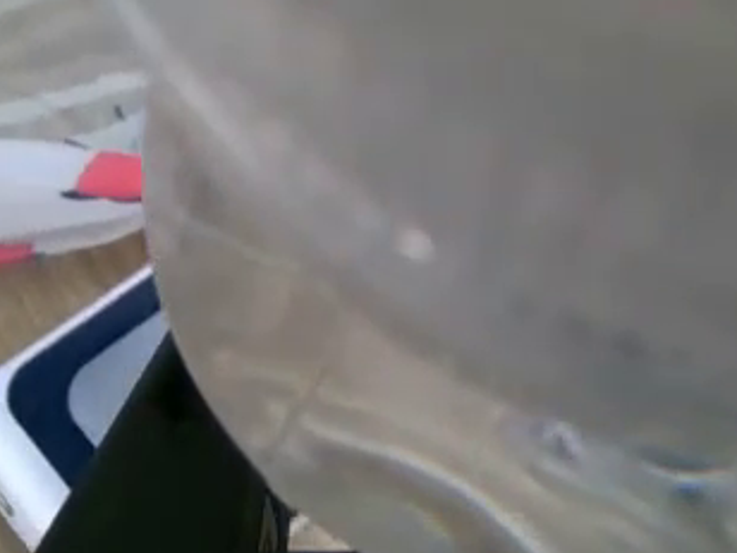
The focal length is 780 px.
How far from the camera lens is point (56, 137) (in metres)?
0.267

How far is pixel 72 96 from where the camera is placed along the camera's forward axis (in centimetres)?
27.0

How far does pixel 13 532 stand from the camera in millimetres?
268

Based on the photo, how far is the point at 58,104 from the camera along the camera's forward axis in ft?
0.889

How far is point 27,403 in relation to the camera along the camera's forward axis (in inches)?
9.55

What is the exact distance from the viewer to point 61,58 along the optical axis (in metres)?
0.307

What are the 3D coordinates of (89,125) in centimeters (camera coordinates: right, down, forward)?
(-9.3, -5.1, 26.8)

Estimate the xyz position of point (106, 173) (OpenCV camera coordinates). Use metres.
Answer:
(-0.083, -0.033, 0.256)

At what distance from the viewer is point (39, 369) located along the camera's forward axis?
244 millimetres

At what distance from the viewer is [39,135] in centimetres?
26.6

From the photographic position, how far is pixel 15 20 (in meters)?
0.307

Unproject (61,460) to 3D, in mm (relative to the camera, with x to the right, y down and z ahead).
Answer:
(-90, 54, 241)
